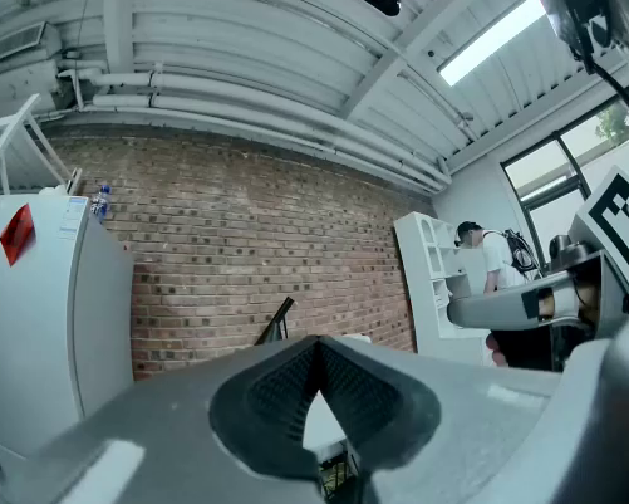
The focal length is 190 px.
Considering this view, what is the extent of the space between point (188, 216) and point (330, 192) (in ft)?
3.68

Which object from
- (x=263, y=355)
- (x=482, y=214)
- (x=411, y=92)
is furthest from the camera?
(x=482, y=214)

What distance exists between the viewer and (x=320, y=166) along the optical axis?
5.398 feet

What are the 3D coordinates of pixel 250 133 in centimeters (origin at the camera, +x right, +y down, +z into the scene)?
(-52.0, -95.1, 133.3)

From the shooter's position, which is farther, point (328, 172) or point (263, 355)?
point (328, 172)

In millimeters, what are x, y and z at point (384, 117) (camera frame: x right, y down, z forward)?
(715, -1355, 1599)

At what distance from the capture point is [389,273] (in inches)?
65.41

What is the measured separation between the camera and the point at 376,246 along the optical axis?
167.3 centimetres

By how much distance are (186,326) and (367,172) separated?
2.10 metres

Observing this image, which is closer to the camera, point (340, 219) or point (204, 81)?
point (204, 81)

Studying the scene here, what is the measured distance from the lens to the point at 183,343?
83.4 centimetres

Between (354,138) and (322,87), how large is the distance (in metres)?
0.53

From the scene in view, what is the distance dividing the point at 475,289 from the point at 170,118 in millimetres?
3416

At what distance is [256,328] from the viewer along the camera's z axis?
3.398 feet

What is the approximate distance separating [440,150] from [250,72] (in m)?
2.39

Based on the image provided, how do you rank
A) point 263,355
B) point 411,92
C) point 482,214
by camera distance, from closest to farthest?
point 263,355, point 411,92, point 482,214

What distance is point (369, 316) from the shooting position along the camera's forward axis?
4.690 ft

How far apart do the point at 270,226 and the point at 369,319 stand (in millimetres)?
1024

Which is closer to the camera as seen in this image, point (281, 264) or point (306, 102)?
point (281, 264)

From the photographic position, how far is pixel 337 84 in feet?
4.11

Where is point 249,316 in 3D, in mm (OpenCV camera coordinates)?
(-373, 370, 1036)

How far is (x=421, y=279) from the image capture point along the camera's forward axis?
1.54m

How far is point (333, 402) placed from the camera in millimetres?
90
